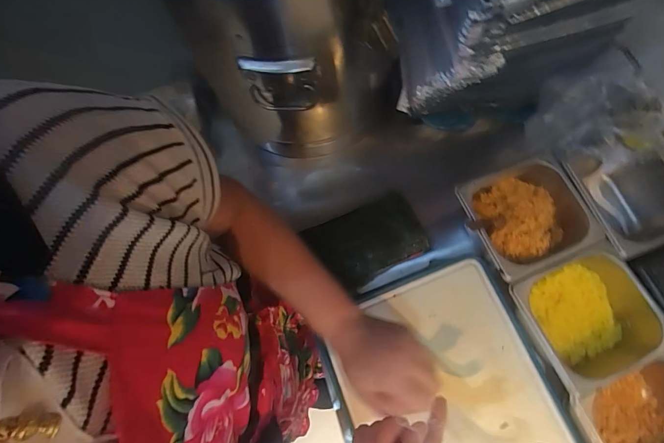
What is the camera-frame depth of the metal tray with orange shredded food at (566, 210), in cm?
56.3
